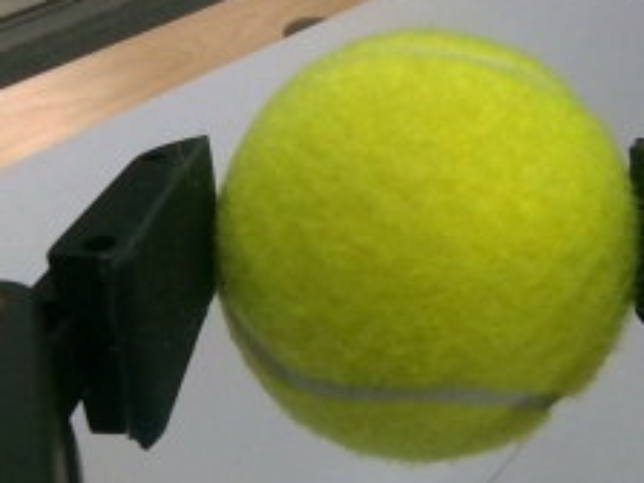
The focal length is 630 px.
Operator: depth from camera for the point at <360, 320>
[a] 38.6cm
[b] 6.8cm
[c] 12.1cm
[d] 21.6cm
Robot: [b]
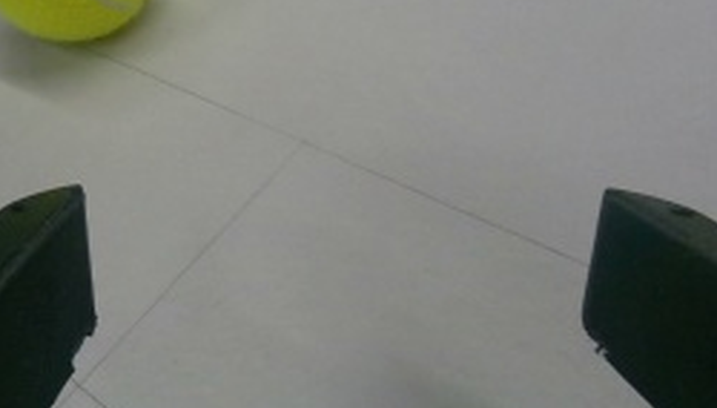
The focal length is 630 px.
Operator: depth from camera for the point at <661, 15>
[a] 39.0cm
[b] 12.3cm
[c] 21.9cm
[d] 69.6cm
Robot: [c]
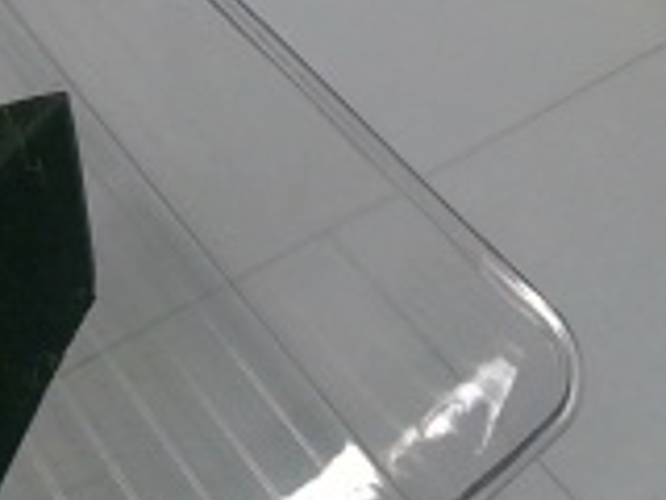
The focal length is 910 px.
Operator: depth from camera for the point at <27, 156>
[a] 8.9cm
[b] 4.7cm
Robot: [a]
